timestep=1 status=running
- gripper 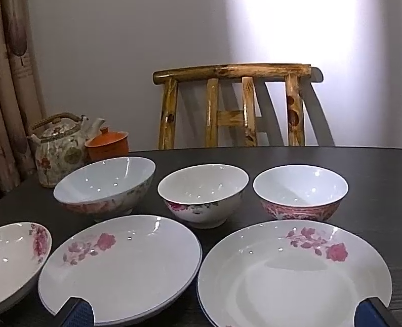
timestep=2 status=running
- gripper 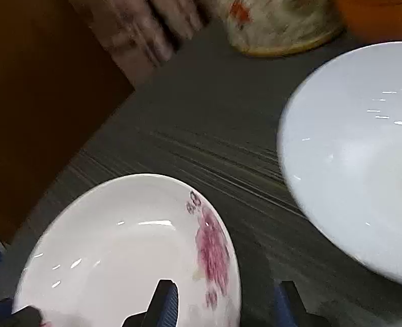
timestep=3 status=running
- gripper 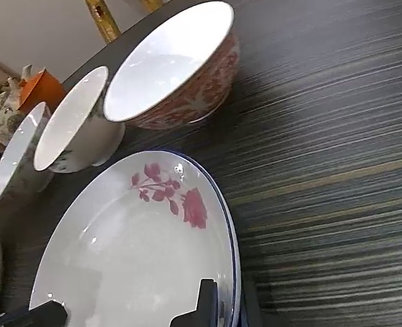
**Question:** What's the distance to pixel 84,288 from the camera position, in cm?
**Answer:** 18.4 centimeters

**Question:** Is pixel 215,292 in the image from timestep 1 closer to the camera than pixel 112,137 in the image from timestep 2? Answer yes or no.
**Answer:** yes

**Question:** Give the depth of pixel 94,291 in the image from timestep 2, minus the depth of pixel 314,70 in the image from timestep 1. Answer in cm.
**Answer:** -49.4 centimeters

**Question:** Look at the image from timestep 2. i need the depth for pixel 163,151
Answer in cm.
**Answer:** 27.1 centimeters

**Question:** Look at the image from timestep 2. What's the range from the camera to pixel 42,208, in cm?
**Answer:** 31.0 centimeters

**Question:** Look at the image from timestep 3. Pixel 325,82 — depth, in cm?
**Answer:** 16.4 centimeters

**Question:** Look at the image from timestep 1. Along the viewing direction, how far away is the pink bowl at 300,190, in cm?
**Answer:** 37.5 centimeters

